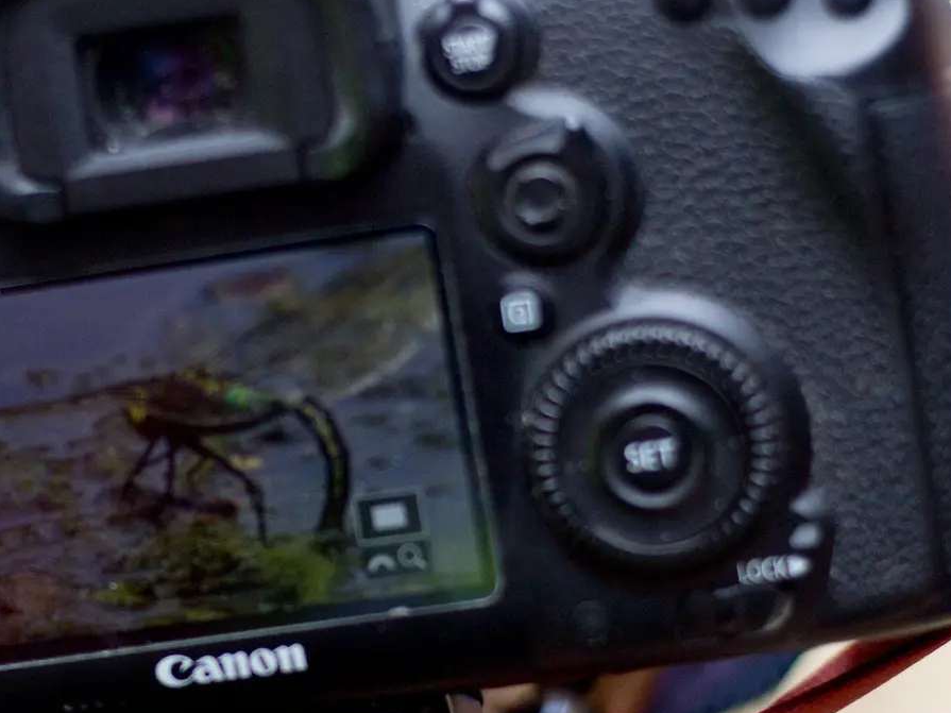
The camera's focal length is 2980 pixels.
Before I do anything, I need to know how wide the quick control dial at (x=661, y=441) is.
1.3 inches
If you measured straight from the quick control dial at (x=661, y=441) to the camera lcd screen at (x=199, y=450) with a ruler, what would you get?
2.2 inches
